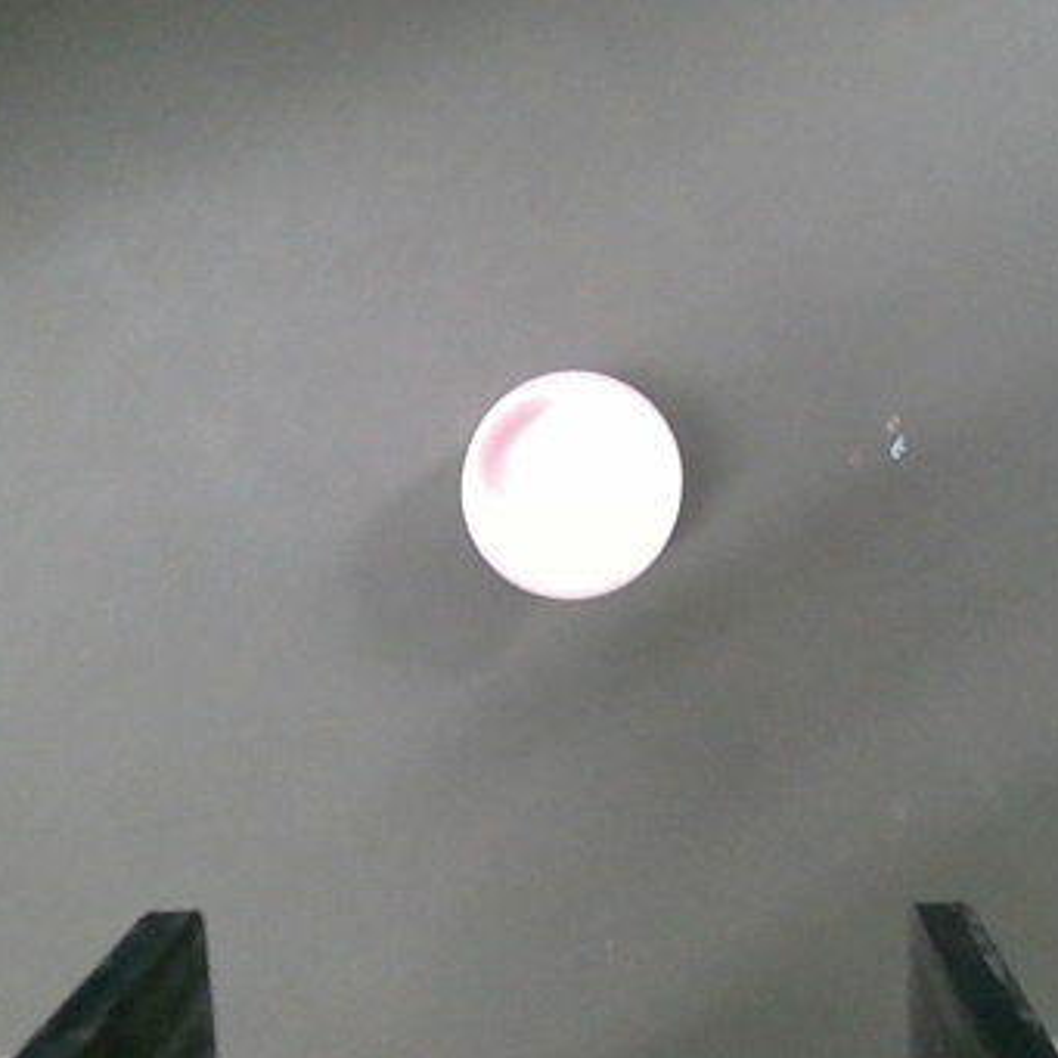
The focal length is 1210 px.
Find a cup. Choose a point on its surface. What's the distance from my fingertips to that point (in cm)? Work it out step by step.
Where the fingertips would meet: at (564, 986), depth ≈ 16.4 cm
Cup: at (572, 482), depth ≈ 44.5 cm
Forward = object depth − fingertip depth = 44.5 − 16.4 = 28.1 cm
Right of the fingertips ≈ -1.5 cm
Down from the fingertips ≈ -8.0 cm
Total distance = √(forward² + right² + down²) = √(28.1² + (-1.5)² + (-8.0)²) = 29.3 cm
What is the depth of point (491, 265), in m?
0.478
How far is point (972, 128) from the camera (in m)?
0.507
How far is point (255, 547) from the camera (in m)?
0.476
